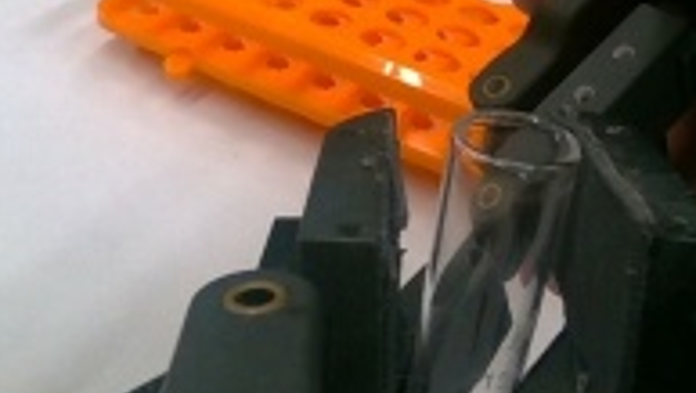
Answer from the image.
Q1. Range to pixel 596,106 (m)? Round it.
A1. The depth is 0.12 m.

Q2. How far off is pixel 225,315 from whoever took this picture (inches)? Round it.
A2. Pixel 225,315 sits about 3 in away.

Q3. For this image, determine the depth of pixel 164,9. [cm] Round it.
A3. Close to 34 cm.

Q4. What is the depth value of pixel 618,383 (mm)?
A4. 75 mm from the camera.

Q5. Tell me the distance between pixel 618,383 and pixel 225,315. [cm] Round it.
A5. Best guess: 4 cm.

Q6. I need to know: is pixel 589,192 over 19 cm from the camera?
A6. no

